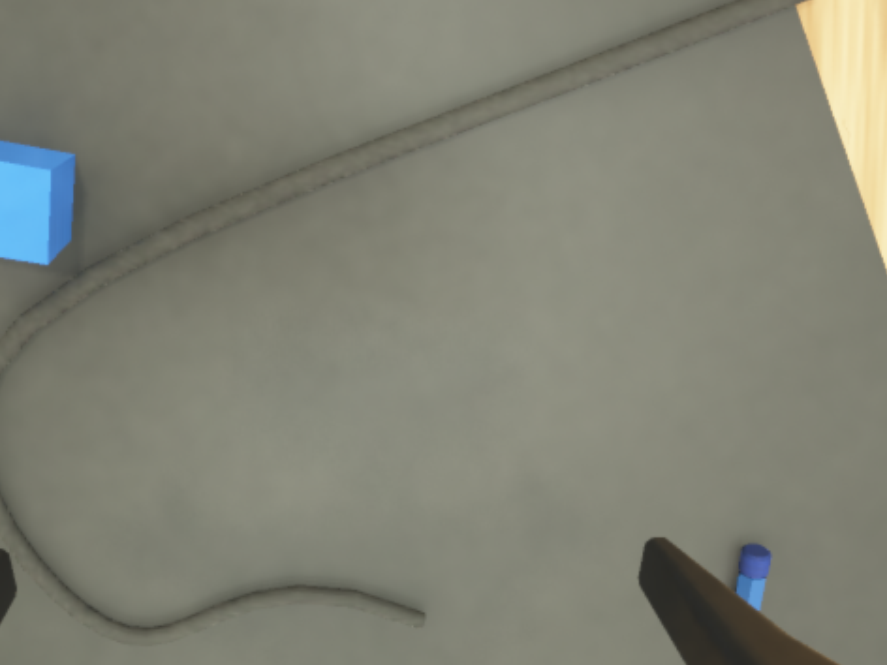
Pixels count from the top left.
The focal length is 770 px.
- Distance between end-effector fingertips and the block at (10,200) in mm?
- 125 mm
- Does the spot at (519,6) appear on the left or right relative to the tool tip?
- Right
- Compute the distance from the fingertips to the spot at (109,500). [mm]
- 151 mm
